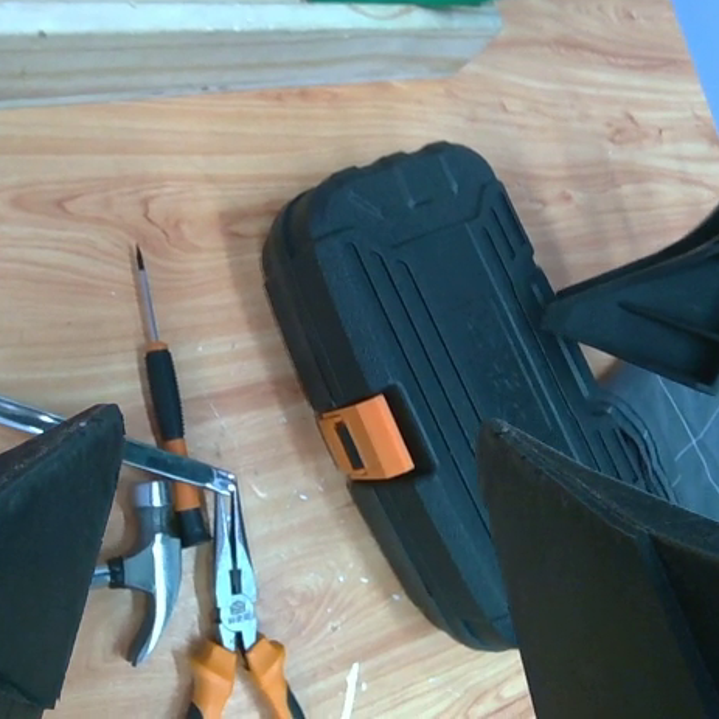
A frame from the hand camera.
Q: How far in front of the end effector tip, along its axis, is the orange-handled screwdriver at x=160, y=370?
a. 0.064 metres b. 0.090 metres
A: b
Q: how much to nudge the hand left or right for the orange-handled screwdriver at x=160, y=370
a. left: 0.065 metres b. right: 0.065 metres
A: a
